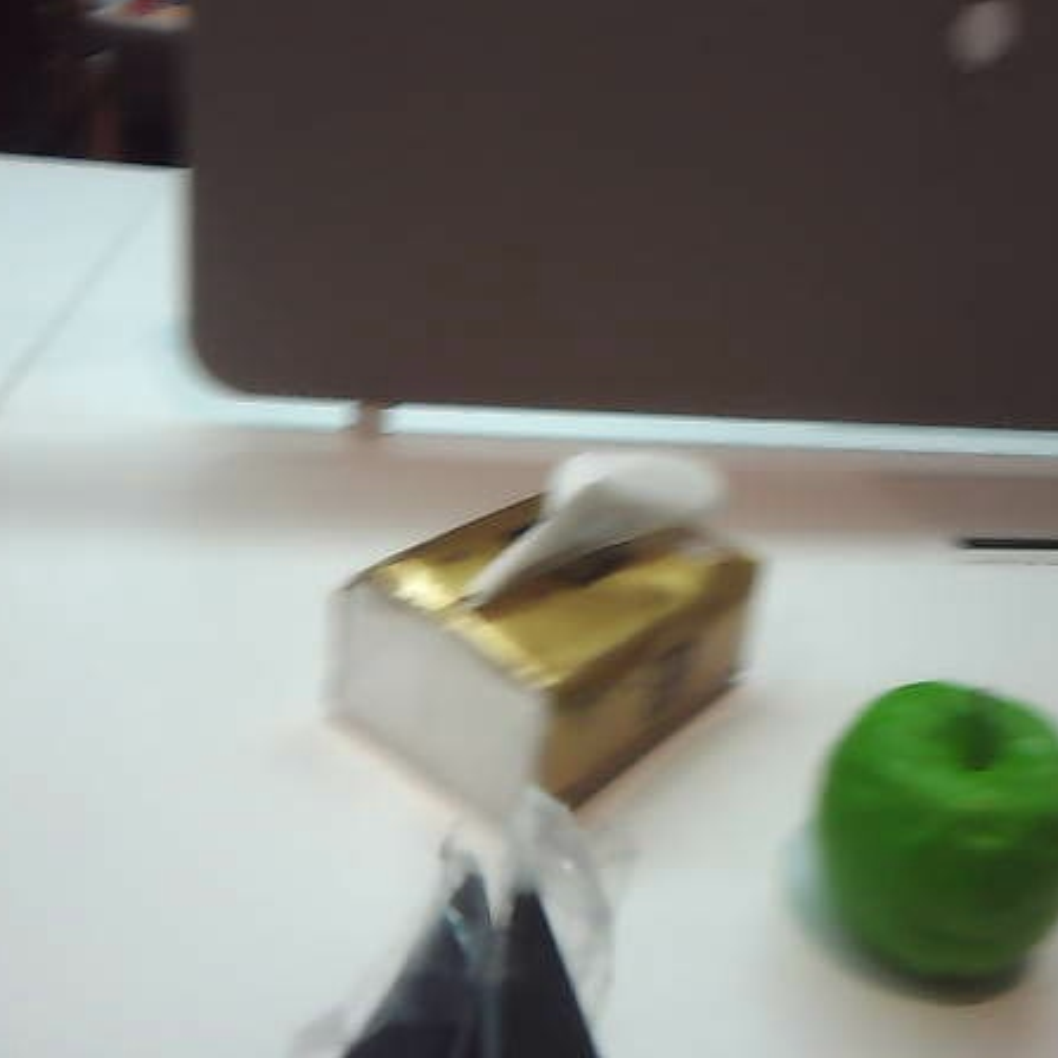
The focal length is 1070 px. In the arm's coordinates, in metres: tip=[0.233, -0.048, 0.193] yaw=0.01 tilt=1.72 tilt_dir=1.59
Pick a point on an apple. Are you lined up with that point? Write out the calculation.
Apple: pixel (952, 796)
Where the gripper would land if lowered vertically: below the image
Gap right in the image ≈ 0.115 m
Gap up in the image ≈ 0.174 m
Image right, in the arm's axes = (cos(yaw), sin(yaw)) = (cos(0.01), sin(0.01)) = (1.000, 0.010)
Image up, in the arm's axes = (-sin(yaw), cos(yaw)) = (-0.010, 1.000)
Move = gap right × image right + gap up × image up = 0.115 × (1.000, 0.010) + 0.174 × (-0.010, 1.000) = (0.113, 0.175) m
Target = tip + move = (0.233, -0.048) + (0.113, 0.175) = (0.346, 0.127) m
Distance to move = √(0.113² + 0.175²) = 0.208 m
Lined up (within 0.02 m)? 0.208 ≥ 0.02, so no
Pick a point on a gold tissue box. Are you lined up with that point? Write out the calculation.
Gold tissue box: pixel (547, 685)
Where the gripper would land if lowered vertically: below the image
Gap right in the image ≈ 0.001 m
Gap up in the image ≈ 0.213 m
Image right, in the arm's axes = (cos(yaw), sin(yaw)) = (cos(0.01), sin(0.01)) = (1.000, 0.010)
Image up, in the arm's axes = (-sin(yaw), cos(yaw)) = (-0.010, 1.000)
Move = gap right × image right + gap up × image up = 0.001 × (1.000, 0.010) + 0.213 × (-0.010, 1.000) = (-0.001, 0.213) m
Target = tip + move = (0.233, -0.048) + (-0.001, 0.213) = (0.232, 0.165) m
Distance to move = √((-0.001)² + 0.213²) = 0.213 m
Lined up (within 0.02 m)? 0.213 ≥ 0.02, so no
